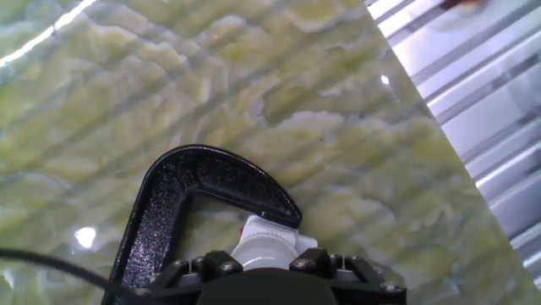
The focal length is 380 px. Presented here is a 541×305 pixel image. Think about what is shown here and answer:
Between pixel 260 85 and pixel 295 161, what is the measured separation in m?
0.073

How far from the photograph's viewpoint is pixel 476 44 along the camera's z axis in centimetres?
32.8

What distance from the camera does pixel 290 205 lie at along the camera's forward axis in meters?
0.316

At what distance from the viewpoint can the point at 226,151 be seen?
322mm

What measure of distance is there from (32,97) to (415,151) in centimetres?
34.0

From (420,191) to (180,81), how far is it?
229 mm

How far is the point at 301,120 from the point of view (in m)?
0.333

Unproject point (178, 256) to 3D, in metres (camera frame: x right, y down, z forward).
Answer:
(-0.083, 0.094, 0.337)

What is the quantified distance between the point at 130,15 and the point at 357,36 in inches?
7.82

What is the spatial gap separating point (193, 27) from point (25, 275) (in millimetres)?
267

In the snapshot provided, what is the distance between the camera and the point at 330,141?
13.07 inches

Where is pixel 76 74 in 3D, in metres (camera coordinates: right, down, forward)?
(-0.174, -0.065, 0.339)

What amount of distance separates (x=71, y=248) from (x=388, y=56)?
0.325 meters

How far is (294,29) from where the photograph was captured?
13.05 inches

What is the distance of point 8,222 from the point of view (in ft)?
1.124

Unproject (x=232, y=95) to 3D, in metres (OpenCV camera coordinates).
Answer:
(-0.036, -0.047, 0.334)

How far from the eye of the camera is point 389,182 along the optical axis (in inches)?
13.01

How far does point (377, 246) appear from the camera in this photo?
1.088 ft
